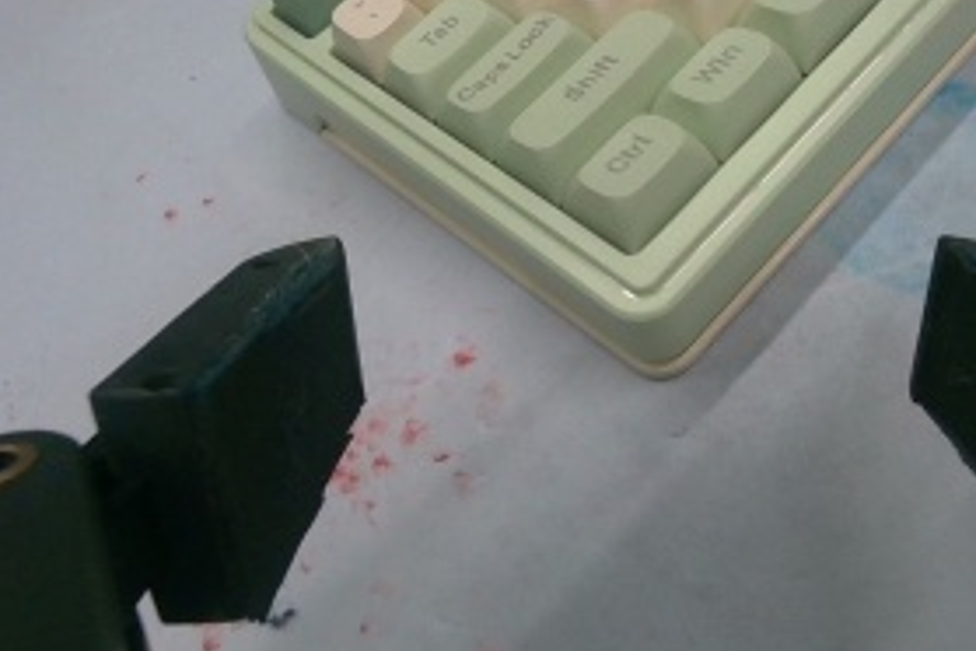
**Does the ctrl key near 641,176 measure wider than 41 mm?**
No.

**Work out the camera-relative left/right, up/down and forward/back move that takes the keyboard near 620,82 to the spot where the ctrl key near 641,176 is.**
3 mm right / 19 mm down / 11 mm back.

